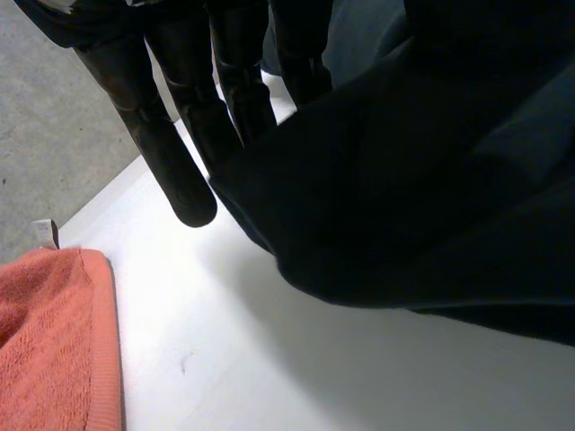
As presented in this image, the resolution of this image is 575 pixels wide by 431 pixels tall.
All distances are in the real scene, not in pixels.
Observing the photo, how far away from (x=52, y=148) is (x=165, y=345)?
511 millimetres

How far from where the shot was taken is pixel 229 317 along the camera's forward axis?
15.5cm

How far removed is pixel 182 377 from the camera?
0.472 ft

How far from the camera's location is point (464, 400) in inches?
3.56

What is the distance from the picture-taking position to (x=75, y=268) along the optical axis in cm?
27.7

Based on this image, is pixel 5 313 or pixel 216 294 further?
pixel 5 313

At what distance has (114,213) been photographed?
1.217 feet

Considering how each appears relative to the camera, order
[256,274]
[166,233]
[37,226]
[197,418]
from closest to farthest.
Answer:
[197,418]
[256,274]
[166,233]
[37,226]

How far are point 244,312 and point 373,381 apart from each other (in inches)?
2.58

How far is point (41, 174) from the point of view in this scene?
538mm

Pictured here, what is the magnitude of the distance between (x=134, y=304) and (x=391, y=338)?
0.522 ft

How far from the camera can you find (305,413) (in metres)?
0.107

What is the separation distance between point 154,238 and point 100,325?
7.5cm

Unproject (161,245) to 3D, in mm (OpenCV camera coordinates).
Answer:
(-89, 19, 247)

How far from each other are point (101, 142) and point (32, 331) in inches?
15.96

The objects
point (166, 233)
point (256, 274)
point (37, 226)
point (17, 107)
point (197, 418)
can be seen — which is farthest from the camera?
point (17, 107)

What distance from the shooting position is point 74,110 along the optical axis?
54.5cm

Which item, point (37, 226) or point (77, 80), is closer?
point (37, 226)

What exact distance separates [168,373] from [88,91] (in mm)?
548

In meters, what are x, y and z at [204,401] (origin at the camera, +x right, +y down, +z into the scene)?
(-0.031, 0.067, 0.129)

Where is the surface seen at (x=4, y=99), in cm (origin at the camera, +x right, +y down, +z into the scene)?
(-40.4, -17.0, 49.7)

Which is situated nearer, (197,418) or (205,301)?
(197,418)

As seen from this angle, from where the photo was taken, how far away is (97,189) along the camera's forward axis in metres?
0.582
